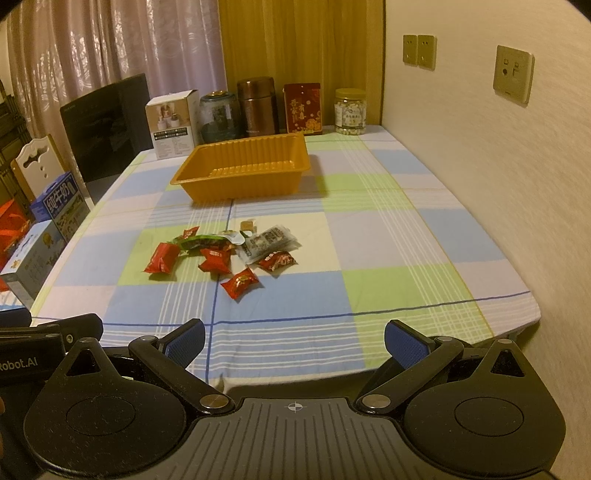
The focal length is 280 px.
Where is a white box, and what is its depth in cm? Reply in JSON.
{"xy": [173, 114], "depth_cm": 65.0}
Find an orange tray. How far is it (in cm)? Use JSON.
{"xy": [232, 177], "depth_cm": 48.0}
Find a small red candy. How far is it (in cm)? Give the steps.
Location: (241, 280)
Edges: (227, 292), (253, 273)
Size in the image = √((253 - 227)² + (292 - 273)²) = 32 px
Real size ≈ 4.4 cm
Depth = focal length · real size / size in the image = 280 · 4.4 / 32 = 38.5 cm
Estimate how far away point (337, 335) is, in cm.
30.3
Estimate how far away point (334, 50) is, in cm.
67.6
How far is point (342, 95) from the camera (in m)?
0.712
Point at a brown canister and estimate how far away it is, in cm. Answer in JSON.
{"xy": [257, 100], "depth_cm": 69.0}
